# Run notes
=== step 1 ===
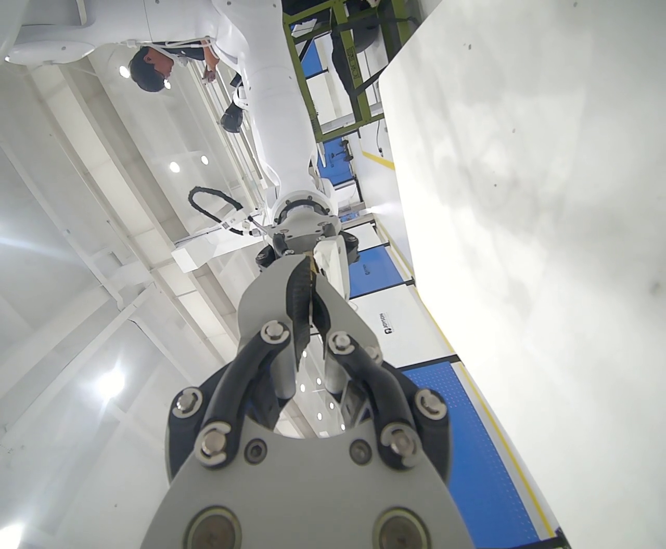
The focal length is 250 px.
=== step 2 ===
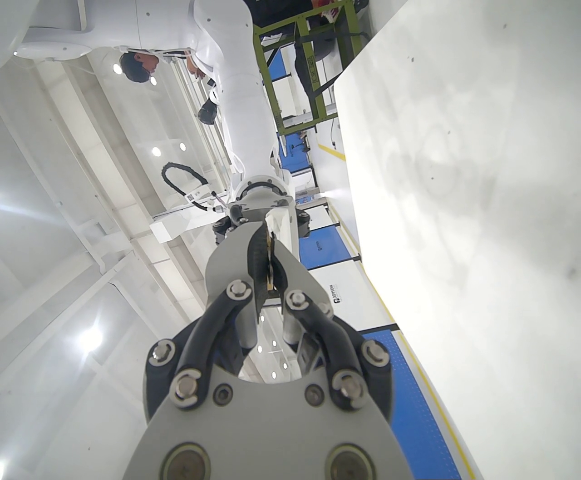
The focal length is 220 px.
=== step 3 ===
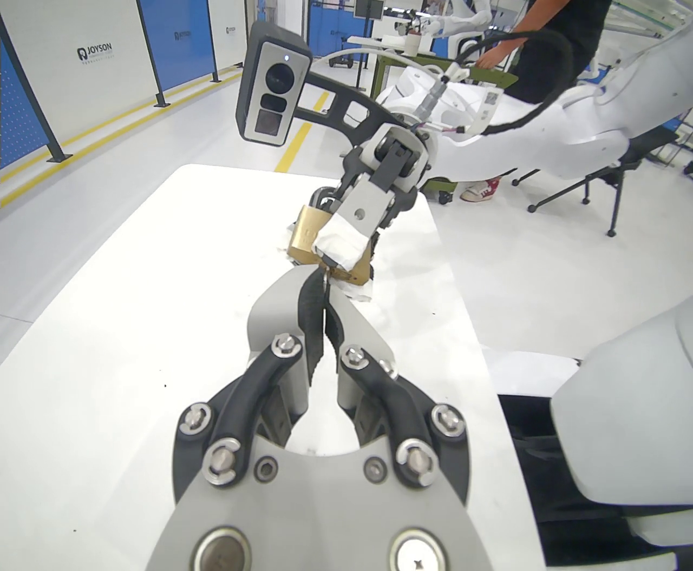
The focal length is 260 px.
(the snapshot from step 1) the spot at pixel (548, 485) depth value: 28.6 centimeters
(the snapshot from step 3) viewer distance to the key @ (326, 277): 12.5 centimeters
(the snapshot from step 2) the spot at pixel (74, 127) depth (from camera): 301.9 centimeters
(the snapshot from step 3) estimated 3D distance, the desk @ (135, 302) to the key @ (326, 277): 33.8 centimeters
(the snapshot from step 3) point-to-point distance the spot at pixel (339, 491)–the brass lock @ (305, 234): 10.5 centimeters
